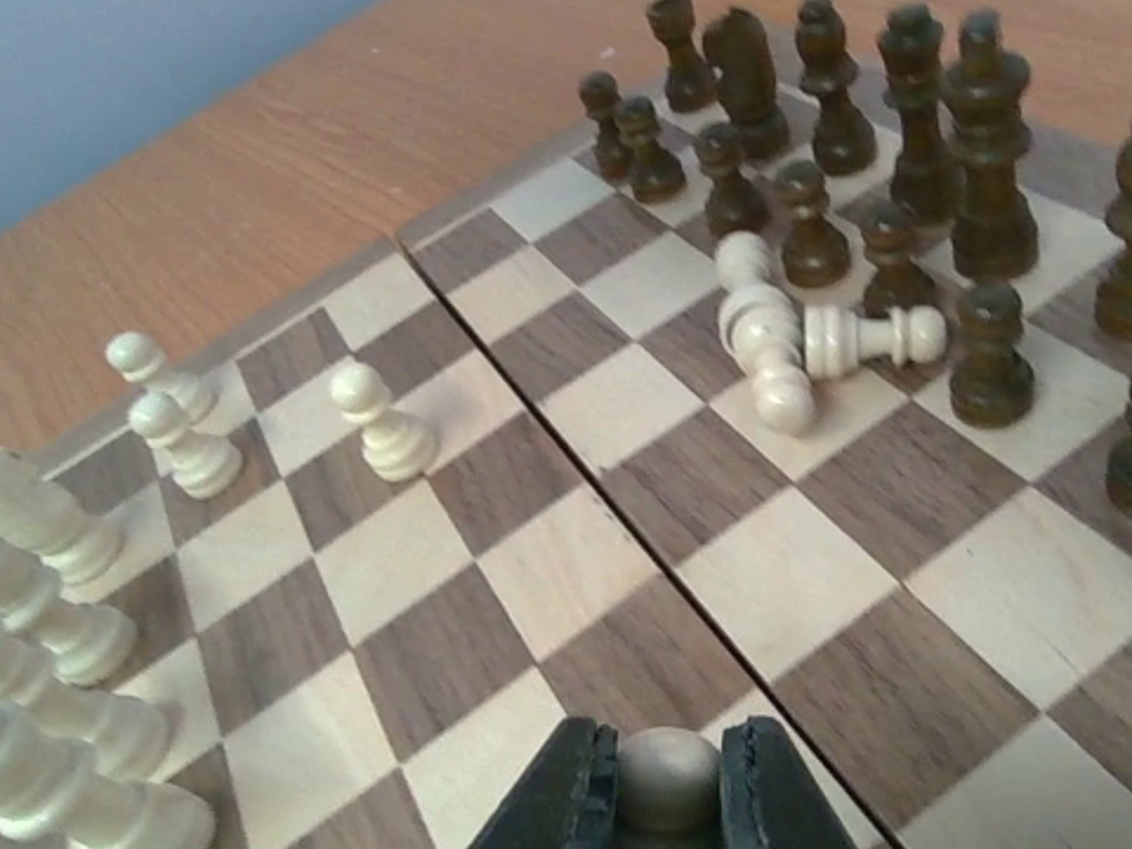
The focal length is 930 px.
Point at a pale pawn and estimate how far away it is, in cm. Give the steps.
Location: (397, 442)
Opposite edges: (332, 376), (423, 472)
Span in pixels = √((423 - 332)² + (472 - 376)²) = 132 px
True span ≈ 2.9 cm
Depth = focal length · true span / span in pixels = 930 · 2.9 / 132 = 20.4 cm
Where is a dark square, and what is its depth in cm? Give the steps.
Location: (451, 649)
Opposite edges: (375, 706), (505, 616)
Span in pixels = √((505 - 375)² + (706 - 616)²) = 158 px
True span ≈ 2.9 cm
Depth = focal length · true span / span in pixels = 930 · 2.9 / 158 = 17.1 cm
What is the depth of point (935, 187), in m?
0.209
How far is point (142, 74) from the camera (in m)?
0.525
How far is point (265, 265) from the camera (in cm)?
35.7
